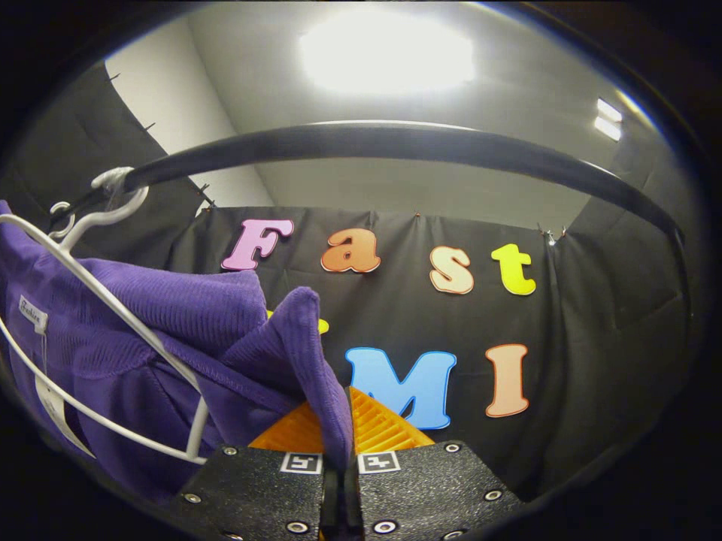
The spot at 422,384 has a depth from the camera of 0.626 metres.
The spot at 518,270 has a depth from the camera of 0.844 metres.
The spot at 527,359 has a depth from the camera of 0.635 metres.
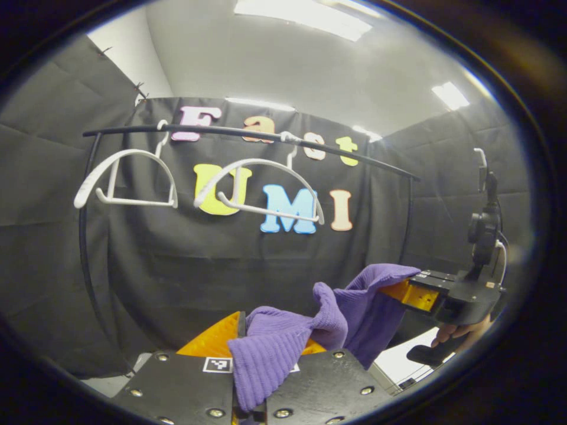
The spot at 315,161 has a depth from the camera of 1.260 metres.
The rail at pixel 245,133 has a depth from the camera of 0.394 metres.
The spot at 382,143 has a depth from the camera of 1.360 metres.
